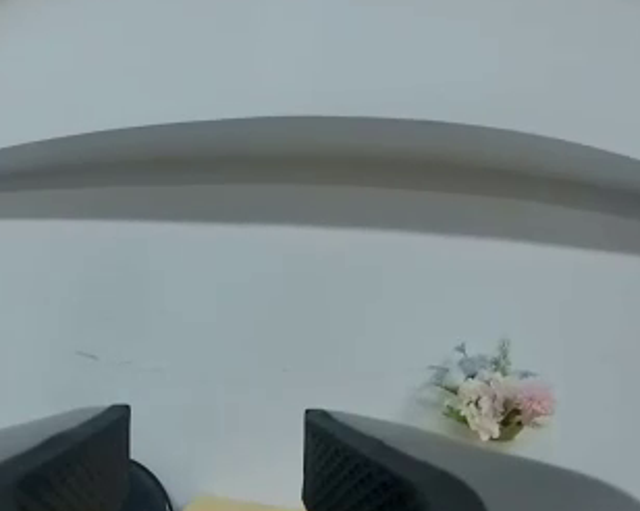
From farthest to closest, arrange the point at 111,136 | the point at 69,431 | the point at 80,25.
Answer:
the point at 80,25, the point at 111,136, the point at 69,431

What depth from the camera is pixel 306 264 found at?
2.153 ft

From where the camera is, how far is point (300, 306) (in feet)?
2.080

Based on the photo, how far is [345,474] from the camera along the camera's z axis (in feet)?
0.240

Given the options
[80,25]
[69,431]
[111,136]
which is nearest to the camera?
[69,431]

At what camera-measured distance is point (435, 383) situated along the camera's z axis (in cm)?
61.2

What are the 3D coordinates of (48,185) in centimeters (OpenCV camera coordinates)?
(-77.1, -21.8, 67.6)

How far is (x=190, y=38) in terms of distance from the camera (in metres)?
0.615

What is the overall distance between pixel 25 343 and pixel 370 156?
0.980 metres

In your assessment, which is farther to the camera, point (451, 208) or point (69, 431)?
point (451, 208)

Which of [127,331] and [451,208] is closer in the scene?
[127,331]

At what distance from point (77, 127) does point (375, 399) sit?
87.3 cm

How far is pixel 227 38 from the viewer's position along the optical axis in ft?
2.016

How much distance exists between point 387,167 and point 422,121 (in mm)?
161

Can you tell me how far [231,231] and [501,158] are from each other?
2.009 ft

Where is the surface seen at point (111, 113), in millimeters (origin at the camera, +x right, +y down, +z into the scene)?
(-440, -328, 554)

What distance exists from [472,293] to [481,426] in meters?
0.293

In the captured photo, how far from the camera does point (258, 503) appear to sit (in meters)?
0.525

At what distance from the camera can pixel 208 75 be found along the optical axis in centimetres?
58.3

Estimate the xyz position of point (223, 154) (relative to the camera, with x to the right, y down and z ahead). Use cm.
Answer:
(-21.3, -23.7, 68.3)

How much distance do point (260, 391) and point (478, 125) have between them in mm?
652

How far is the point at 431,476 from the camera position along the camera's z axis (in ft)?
0.193

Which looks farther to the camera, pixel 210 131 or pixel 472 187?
pixel 472 187
